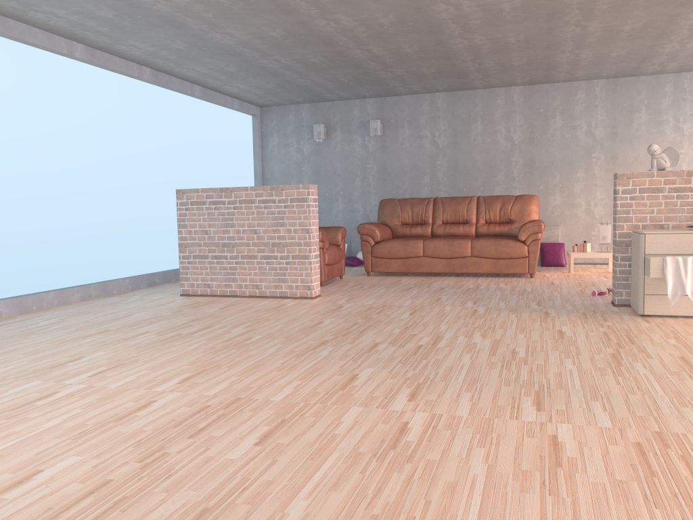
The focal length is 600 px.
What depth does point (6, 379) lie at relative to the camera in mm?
3022

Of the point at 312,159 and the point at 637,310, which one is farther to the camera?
the point at 312,159

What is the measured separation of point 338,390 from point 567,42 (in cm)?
501

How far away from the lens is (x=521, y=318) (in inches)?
171

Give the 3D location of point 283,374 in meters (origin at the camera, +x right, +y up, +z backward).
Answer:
(-0.32, -0.57, -3.00)

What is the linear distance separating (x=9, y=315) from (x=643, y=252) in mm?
4994

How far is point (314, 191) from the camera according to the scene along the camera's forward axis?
18.3 feet

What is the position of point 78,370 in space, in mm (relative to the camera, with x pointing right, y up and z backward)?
(-1420, -582, -3176)

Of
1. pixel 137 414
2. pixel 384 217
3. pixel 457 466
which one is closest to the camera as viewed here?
pixel 457 466

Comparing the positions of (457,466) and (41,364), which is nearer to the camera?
(457,466)

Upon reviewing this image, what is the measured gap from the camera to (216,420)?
235 centimetres

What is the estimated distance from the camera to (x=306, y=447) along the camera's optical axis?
206 centimetres

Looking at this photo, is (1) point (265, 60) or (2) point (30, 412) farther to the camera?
(1) point (265, 60)

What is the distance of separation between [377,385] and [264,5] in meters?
3.43

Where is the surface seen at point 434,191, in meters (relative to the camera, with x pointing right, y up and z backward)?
(1.29, 1.00, -8.76)

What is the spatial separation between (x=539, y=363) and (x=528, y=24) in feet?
12.0

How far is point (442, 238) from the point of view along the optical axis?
23.4 ft

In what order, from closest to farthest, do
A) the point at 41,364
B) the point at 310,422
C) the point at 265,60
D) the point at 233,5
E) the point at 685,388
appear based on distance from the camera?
1. the point at 310,422
2. the point at 685,388
3. the point at 41,364
4. the point at 233,5
5. the point at 265,60

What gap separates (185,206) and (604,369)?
4219mm

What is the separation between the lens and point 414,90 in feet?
27.6

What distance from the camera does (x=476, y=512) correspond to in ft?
5.24

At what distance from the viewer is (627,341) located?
354 centimetres

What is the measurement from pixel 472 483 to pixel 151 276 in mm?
5740
